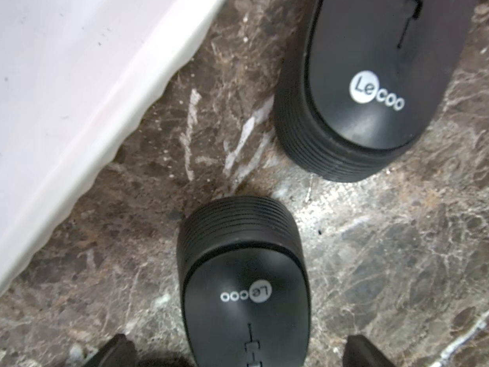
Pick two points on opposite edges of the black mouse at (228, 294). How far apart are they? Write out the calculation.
Actual size ≈ 5.2 cm
Endpoints: (181, 300), (308, 286)
Apparent size = √((308 − 181)² + (300 − 286)²) = 128 px
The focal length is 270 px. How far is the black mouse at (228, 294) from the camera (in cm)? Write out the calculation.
Distance from the camera = focal length × actual size ÷ apparent size = 270 × 5.2 ÷ 128 = 11.0 cm
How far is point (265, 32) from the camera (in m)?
0.109
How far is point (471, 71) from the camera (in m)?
0.118
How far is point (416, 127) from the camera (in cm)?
9.4
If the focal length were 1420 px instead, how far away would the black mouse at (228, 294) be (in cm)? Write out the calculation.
Distance from the camera = focal length × actual size ÷ apparent size = 1420 × 5.2 ÷ 128 = 57.7 cm
